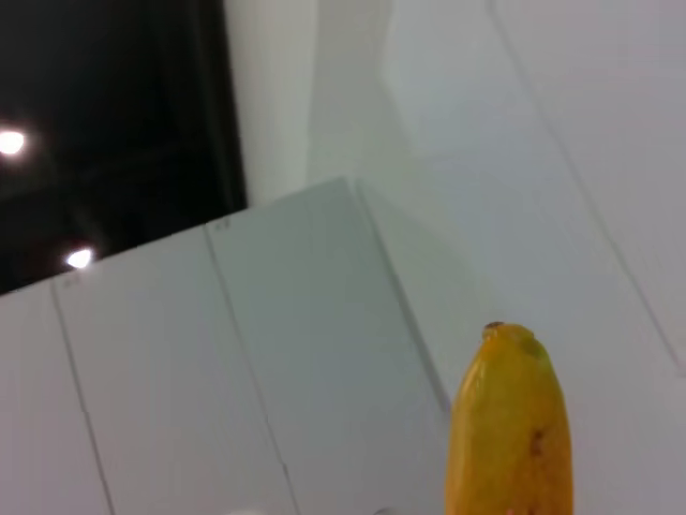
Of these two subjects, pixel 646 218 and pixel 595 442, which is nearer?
pixel 646 218

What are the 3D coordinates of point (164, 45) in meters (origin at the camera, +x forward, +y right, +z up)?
(4.118, -1.168, 1.347)

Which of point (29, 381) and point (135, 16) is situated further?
point (135, 16)

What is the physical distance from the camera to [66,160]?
4958mm

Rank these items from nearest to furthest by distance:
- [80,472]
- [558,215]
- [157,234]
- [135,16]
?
1. [558,215]
2. [80,472]
3. [135,16]
4. [157,234]

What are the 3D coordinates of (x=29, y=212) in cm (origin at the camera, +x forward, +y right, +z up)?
(485.6, -237.6, 34.6)

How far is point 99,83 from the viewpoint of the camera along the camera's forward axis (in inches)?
168.76

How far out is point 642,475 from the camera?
2.270ft

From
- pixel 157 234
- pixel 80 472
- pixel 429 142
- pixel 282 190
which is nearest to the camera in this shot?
pixel 429 142

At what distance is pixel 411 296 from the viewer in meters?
1.27

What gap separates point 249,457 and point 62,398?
421mm

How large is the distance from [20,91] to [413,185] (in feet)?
12.84

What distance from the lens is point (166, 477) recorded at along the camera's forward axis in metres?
1.35

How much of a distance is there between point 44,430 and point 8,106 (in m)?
3.52

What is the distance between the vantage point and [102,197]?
15.950 feet

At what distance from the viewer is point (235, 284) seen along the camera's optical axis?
1406 mm

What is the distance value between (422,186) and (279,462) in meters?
0.67

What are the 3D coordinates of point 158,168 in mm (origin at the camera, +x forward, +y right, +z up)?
(4891, -1441, 681)

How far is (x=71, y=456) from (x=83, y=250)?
3721mm

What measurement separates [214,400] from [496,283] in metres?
0.74

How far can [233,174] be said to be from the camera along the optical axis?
9.892 ft

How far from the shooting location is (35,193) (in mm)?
4904

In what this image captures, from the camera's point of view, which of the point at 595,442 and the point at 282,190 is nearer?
the point at 595,442
